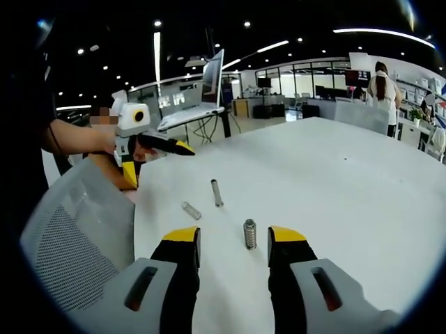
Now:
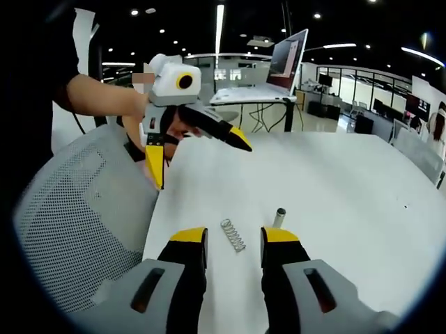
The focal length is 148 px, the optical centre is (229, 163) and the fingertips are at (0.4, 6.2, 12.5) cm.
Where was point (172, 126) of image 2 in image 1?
[136, 152]
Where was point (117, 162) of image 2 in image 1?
[99, 186]
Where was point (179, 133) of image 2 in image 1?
[141, 156]
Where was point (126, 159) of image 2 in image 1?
[106, 182]
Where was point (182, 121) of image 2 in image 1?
[142, 146]
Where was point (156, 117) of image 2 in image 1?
[124, 145]
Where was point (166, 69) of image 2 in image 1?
[124, 109]
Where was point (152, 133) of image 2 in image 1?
[124, 155]
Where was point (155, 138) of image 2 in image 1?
[127, 158]
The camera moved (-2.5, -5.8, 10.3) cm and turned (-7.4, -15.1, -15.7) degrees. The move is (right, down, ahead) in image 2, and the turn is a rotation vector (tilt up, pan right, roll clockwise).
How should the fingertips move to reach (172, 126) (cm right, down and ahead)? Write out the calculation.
Match in image 1: (136, 152)
Lens distortion: too large to triangulate
Depth by eye ~ 25.5 cm
Right of the camera ~ -10.6 cm
Down from the camera ~ -6.9 cm
From the fingertips = (right, down, depth) - fingertips = (-10.6, -6.9, 25.5) - (0.4, 6.2, 12.5) = (-11.0, -13.1, 13.0) cm
Between the fingers? no
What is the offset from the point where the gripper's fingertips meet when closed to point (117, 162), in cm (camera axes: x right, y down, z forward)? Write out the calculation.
Match in image 1: (99, 186)
Lens distortion: too large to triangulate
Depth by eye ~ 19.6 cm
Right of the camera ~ -18.8 cm
Down from the camera ~ -0.2 cm
From the fingertips = (right, down, depth) - fingertips = (-18.8, -0.2, 19.6) - (0.4, 6.2, 12.5) = (-19.2, -6.4, 7.1) cm
Between the fingers? no
